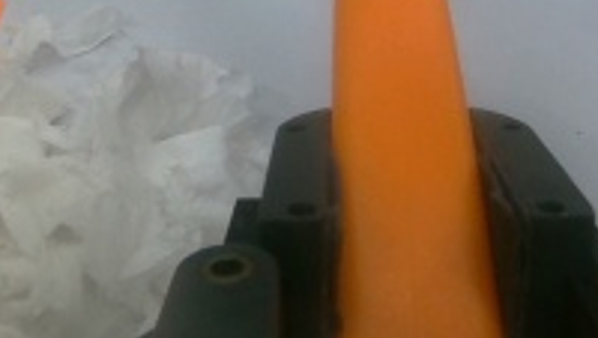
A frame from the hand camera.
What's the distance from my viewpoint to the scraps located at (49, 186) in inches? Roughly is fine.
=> 7 inches.
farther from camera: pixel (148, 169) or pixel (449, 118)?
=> Pixel (148, 169).
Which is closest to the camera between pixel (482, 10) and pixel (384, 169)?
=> Pixel (384, 169).
